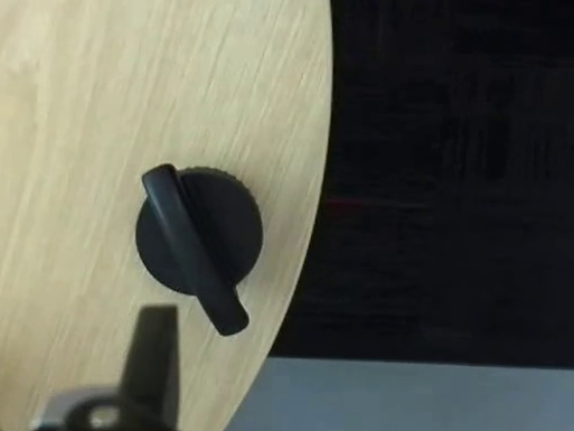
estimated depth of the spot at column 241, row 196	432 mm
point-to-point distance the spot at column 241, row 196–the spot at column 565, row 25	922 mm
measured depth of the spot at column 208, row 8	429 mm
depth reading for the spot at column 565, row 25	1210 mm
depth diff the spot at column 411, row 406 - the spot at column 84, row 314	611 mm
